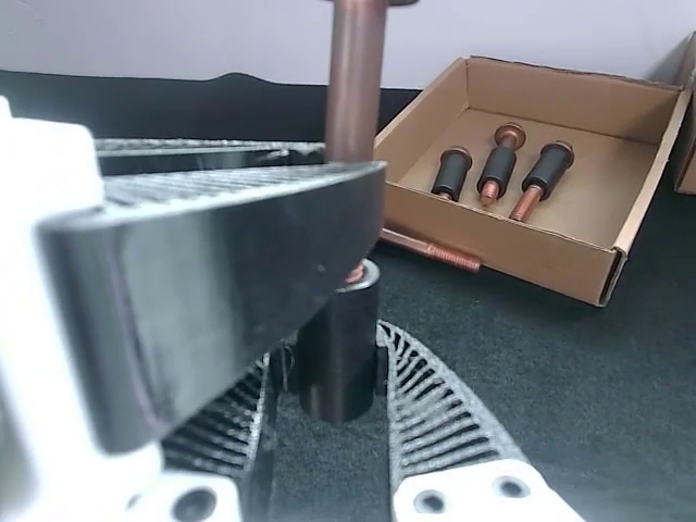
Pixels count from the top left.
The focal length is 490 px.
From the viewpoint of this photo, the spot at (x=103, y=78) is 591 mm away.
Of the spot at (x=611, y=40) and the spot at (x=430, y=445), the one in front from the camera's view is the spot at (x=430, y=445).
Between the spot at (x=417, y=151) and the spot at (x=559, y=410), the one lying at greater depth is the spot at (x=417, y=151).
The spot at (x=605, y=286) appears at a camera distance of 241 mm.
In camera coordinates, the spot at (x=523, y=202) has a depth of 298 mm.
